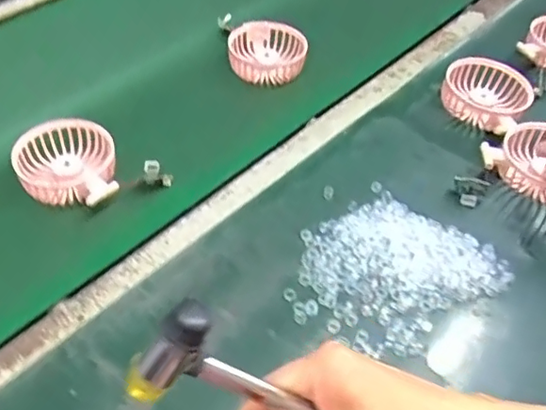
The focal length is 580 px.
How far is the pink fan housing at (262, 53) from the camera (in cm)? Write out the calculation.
Endpoints: (227, 51), (308, 51)
Actual span ≈ 9.4 cm
Span in pixels = 308 - 227 = 81 px
Depth = focal length · actual span / span in pixels = 580 · 9.4 / 81 = 67.3 cm
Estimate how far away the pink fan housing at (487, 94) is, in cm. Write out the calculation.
Endpoints: (440, 93), (535, 94)
Actual span ≈ 10.2 cm
Span in pixels = √((535 - 440)² + (94 - 93)²) = 95 px
Depth = focal length · actual span / span in pixels = 580 · 10.2 / 95 = 62.3 cm
